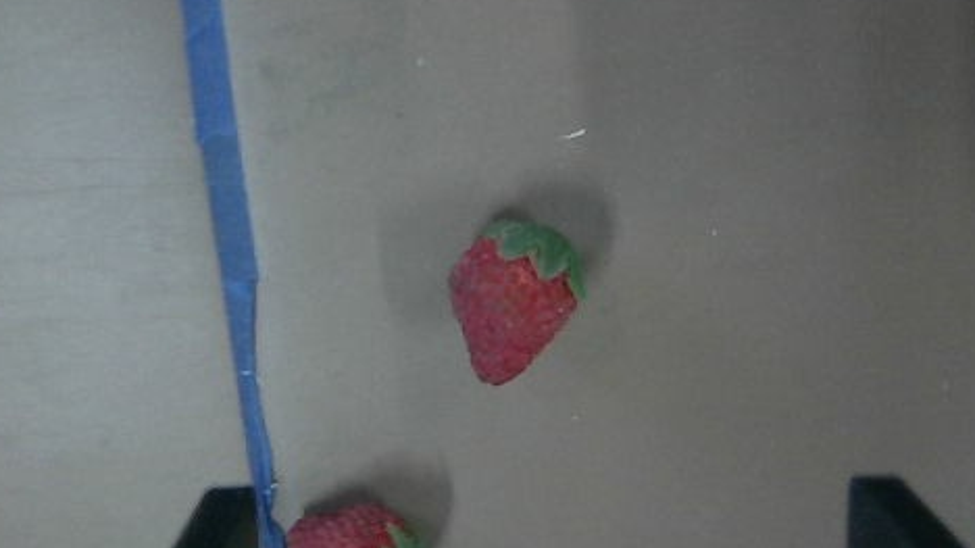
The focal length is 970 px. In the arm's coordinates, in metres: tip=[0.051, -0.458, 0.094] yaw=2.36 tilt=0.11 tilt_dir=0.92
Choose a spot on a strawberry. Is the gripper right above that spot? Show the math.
Strawberry: pixel (515, 286)
Spot straight below the gripper: (523, 338)
Offset right in the image ≈ -0.002 m
Offset up in the image ≈ 0.012 m
Image right, in the arm's axes = (cos(yaw), sin(yaw)) = (cos(2.36), sin(2.36)) = (-0.710, 0.704)
Image up, in the arm's axes = (-sin(yaw), cos(yaw)) = (-0.704, -0.710)
Move = offset right · image right + offset up · image up = -0.002 · (-0.710, 0.704) + 0.012 · (-0.704, -0.710) = (-0.007, -0.010) m
New position = tip + move = (0.051, -0.458) + (-0.007, -0.010) = (0.044, -0.468) m
Distance to move = √((-0.007)² + (-0.010)²) = 0.012 m
Lined up (within 0.02 m)? 0.012 < 0.02, so yes
